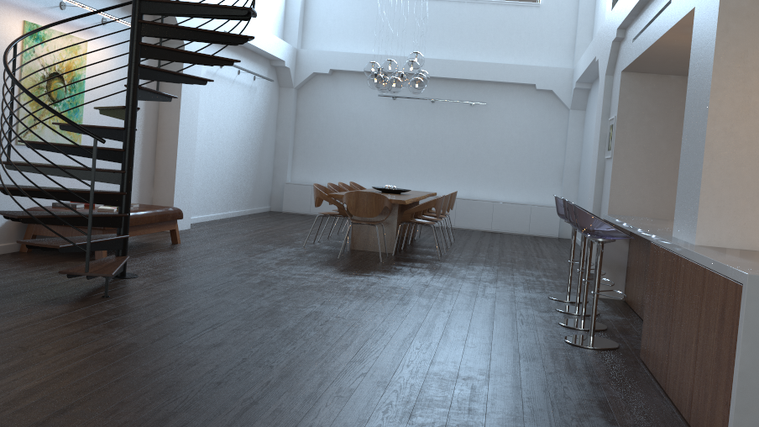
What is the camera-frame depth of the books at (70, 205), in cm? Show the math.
Edges: (51, 203), (87, 206)
Physical span across the view ≈ 37.1 cm
Span in the image = √((87 - 51)² + (206 - 203)²) = 36 px
Focal length ≈ 740 px
Depth = focal length × physical span / span in the image = 740 × 37.1 / 36 = 762.6 cm
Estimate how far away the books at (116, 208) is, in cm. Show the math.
Edges: (100, 208), (137, 206)
Physical span across the view ≈ 40.1 cm
Span in the image = √((137 - 100)² + (208 - 206)²) = 37 px
Depth = focal length × physical span / span in the image = 740 × 40.1 / 37 = 802.0 cm
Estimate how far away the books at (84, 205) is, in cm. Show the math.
Edges: (69, 204), (102, 205)
Physical span across the view ≈ 36.2 cm
Span in the image = √((102 - 69)² + (205 - 204)²) = 33 px
Depth = focal length × physical span / span in the image = 740 × 36.2 / 33 = 811.8 cm
